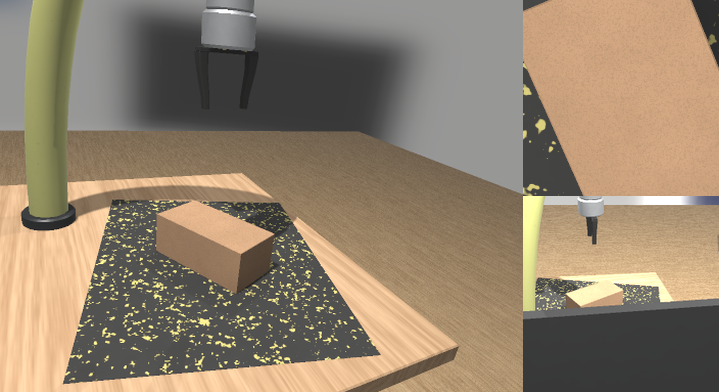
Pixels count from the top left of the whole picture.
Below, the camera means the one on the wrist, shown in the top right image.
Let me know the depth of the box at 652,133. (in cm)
The box at 652,133 sits about 34.3 centimeters away.
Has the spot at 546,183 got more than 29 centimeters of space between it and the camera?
yep
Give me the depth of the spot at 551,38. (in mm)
Somewhere near 335 millimeters.
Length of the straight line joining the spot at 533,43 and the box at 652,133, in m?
approx 0.077 meters
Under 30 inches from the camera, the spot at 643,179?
yep
